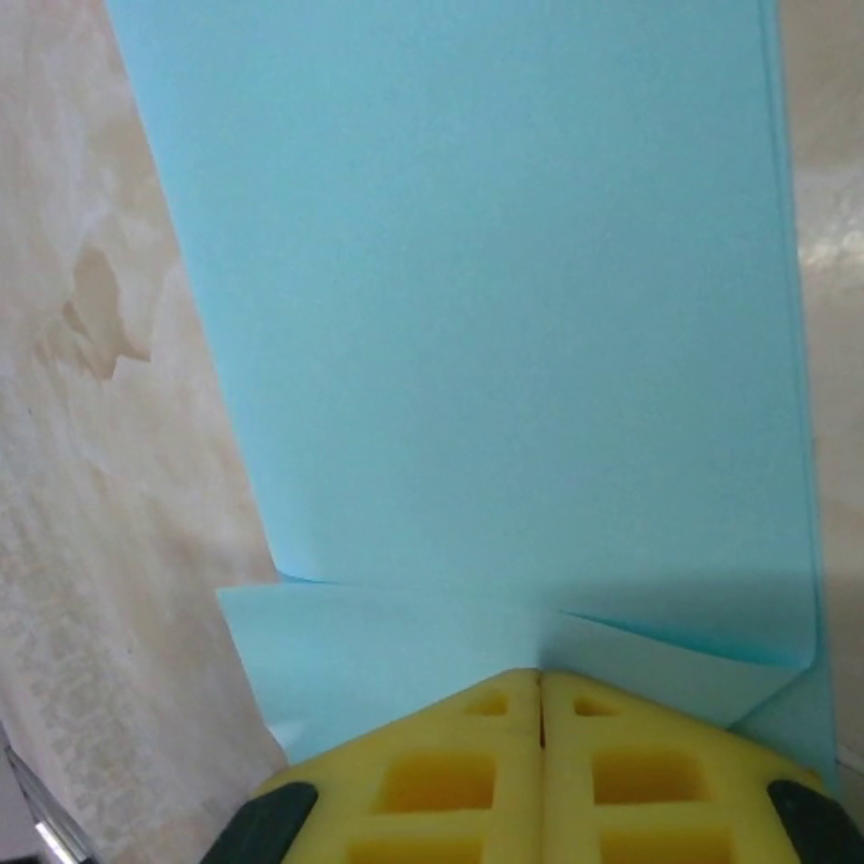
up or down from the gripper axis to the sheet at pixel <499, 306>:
up
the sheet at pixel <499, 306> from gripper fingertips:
5.2 centimeters
